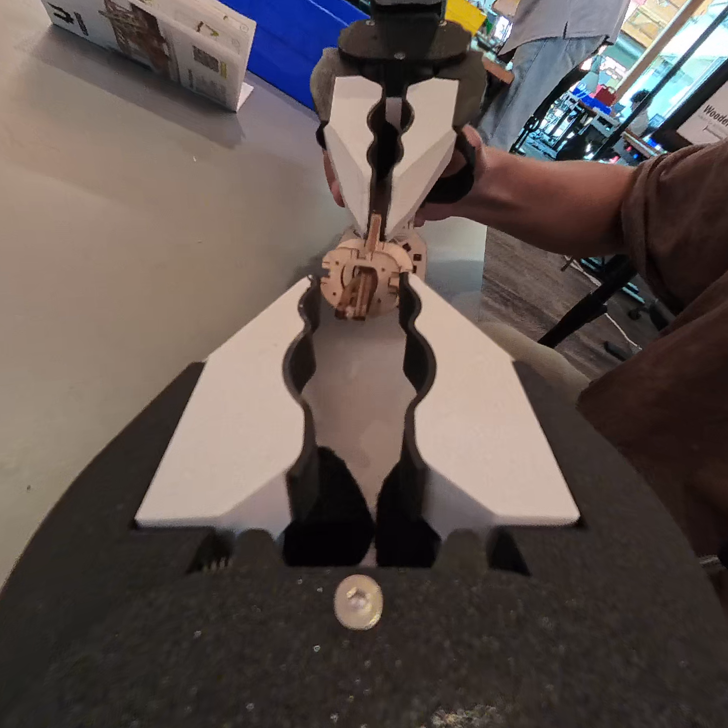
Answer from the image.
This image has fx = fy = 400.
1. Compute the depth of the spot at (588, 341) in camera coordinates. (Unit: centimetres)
205.5 cm
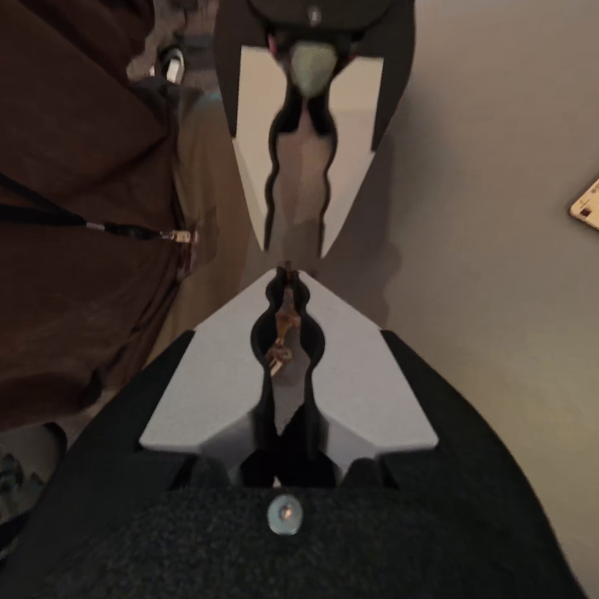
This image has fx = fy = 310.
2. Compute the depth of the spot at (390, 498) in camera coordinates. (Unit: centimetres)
5.1 cm
